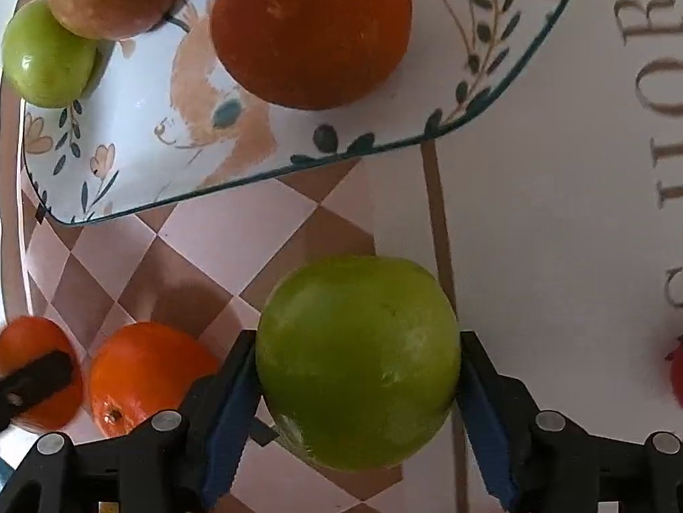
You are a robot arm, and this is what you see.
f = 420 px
Let's figure out how wide the green apple at <357, 345> is.
=> 5.0 centimeters
I'd like the distance from the camera to the green apple at <357, 345>.
=> 8.8 centimeters
